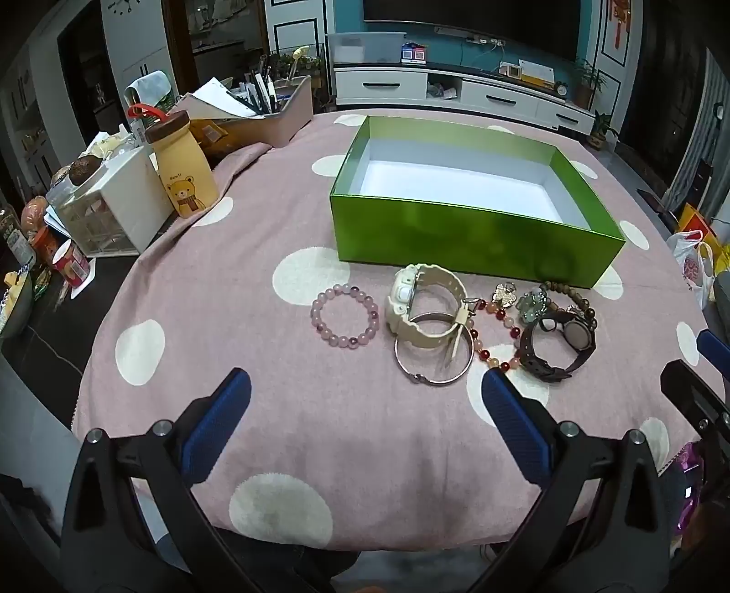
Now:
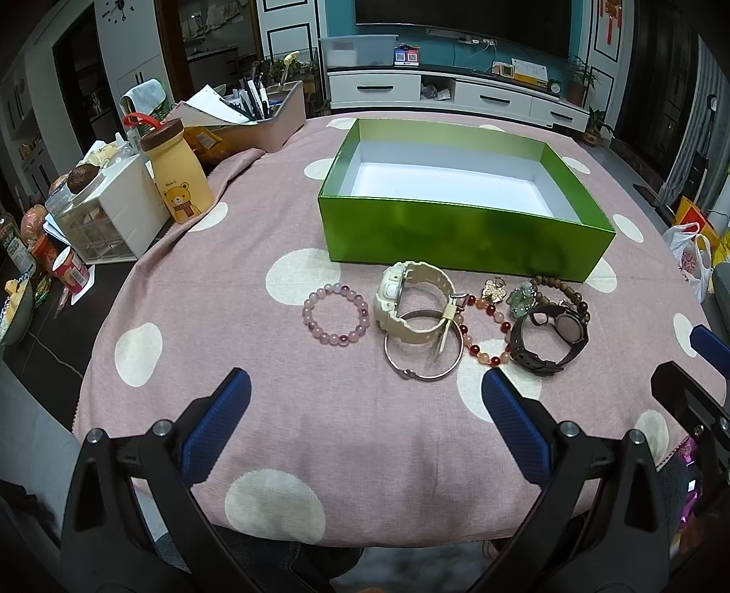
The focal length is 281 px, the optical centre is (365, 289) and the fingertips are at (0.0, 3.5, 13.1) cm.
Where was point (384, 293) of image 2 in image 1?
[397, 296]
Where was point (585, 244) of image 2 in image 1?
[594, 251]
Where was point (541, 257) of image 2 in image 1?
[551, 263]
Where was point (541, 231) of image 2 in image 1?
[552, 236]
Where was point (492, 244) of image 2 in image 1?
[504, 248]
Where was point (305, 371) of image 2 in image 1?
[313, 374]
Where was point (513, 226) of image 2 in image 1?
[525, 231]
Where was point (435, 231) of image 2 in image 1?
[447, 233]
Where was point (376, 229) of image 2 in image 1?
[386, 229]
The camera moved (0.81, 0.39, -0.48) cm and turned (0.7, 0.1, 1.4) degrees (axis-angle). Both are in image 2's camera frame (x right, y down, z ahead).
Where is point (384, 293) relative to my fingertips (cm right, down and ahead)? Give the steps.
In image 1: (397, 296)
Lens distortion: small
With the camera's turn undone = (397, 296) rotated by (-0.7, -0.1, -1.4) degrees = (397, 299)
Parallax in x = 397 - 384 = 13 px
Pixels from centre = 397 - 365 = 32 px
Depth = (focal length × move right - pixels from centre × move ahead) / parallax = (281 × 0.81 - 32 × (-0.48)) / 13 = (227.61 - (-15.36)) / 13 = 242.97 / 13 = 18.7 cm
Right of the camera = (x - centre x) × depth / focal length = (384 - 365) × 18.7 / 281 = 1.3 cm
Down from the camera = (y - centre y) × depth / focal length = (293 - 289) × 18.7 / 281 = 0.3 cm
From the fingertips = (right, down, depth) - fingertips = (1.3, 0.3, 18.7) - (0.0, 3.5, 13.1) = (1.3, -3.2, 5.6) cm
Between the fingers? no
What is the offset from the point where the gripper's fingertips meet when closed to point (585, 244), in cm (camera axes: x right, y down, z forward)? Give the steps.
In image 1: (594, 251)
Lens distortion: too large to triangulate
Depth by eye ≈ 19.6 cm
Right of the camera ≈ 20.1 cm
Down from the camera ≈ -4.1 cm
From the fingertips = (right, down, depth) - fingertips = (20.1, -4.1, 19.6) - (0.0, 3.5, 13.1) = (20.1, -7.6, 6.5) cm
Between the fingers? no
